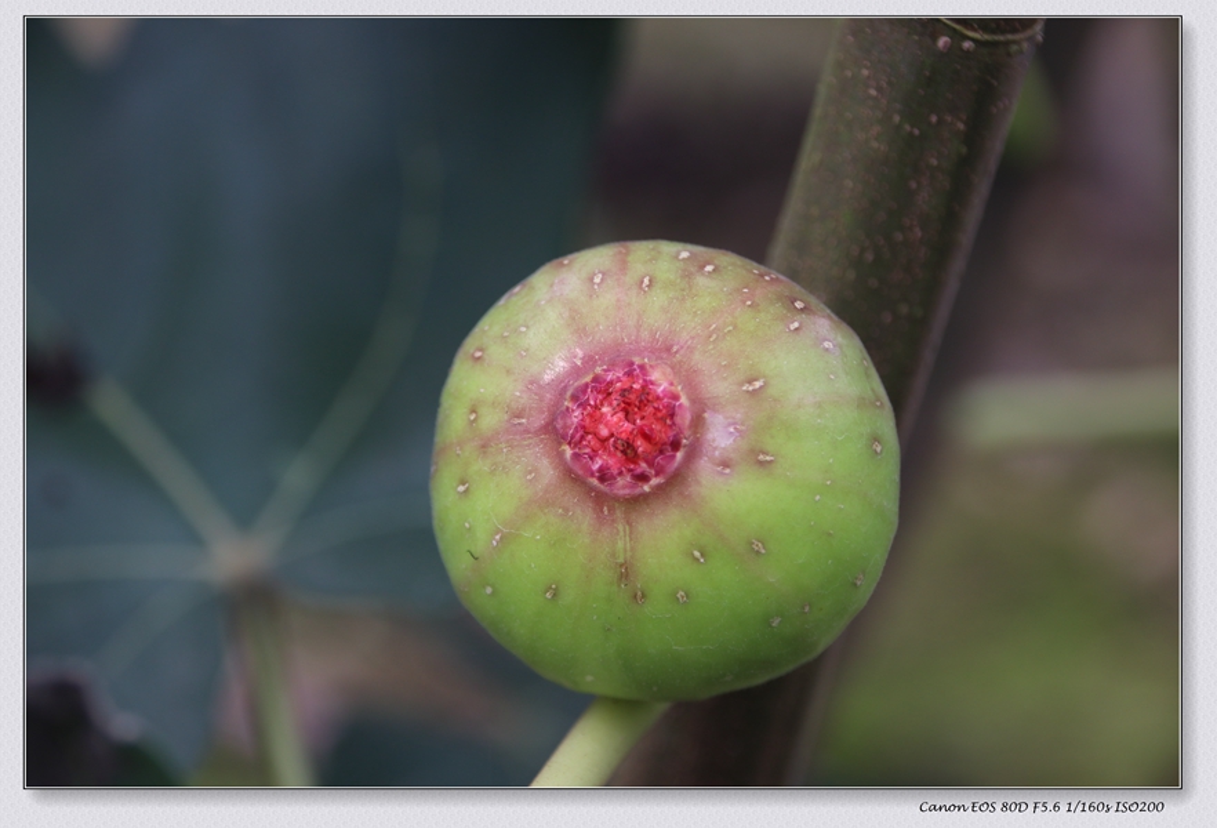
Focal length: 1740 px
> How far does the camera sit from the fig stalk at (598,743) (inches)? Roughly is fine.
7
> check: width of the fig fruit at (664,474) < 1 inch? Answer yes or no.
No.
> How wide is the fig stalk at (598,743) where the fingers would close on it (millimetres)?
6
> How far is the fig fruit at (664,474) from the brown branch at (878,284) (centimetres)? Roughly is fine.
4
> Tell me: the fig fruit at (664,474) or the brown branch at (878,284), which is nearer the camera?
fig fruit
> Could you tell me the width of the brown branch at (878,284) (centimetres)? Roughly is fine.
2
